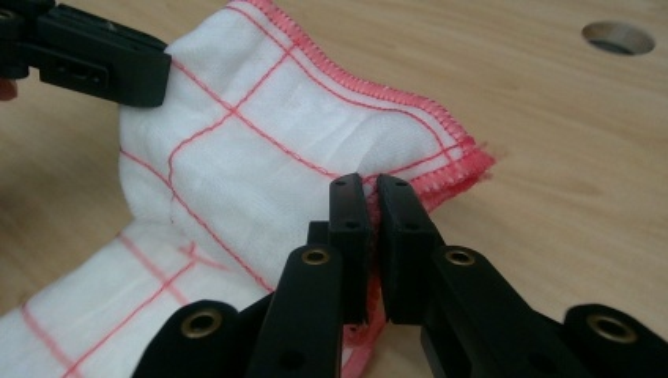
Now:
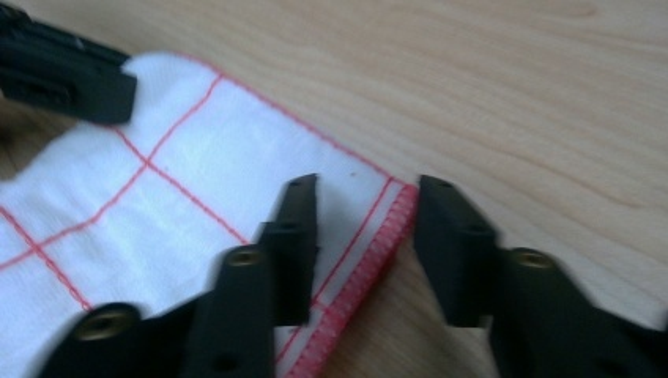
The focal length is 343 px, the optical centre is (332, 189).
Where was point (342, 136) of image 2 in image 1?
hidden
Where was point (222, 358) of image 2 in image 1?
on the gripper
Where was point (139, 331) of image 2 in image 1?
on the gripper
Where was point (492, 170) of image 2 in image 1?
hidden
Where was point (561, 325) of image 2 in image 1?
on the gripper
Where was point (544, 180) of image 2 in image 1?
hidden
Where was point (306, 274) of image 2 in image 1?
on the gripper
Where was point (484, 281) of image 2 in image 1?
on the gripper
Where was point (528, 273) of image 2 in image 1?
on the gripper
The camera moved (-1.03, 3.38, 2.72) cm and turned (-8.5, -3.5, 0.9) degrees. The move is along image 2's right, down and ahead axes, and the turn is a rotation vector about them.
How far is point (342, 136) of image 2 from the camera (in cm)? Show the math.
Match in image 1: hidden, so can't triangulate
Depth ≈ 14.9 cm
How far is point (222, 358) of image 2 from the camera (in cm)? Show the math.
Match in image 1: it moves with the camera, so can't triangulate
Depth ≈ 4.8 cm
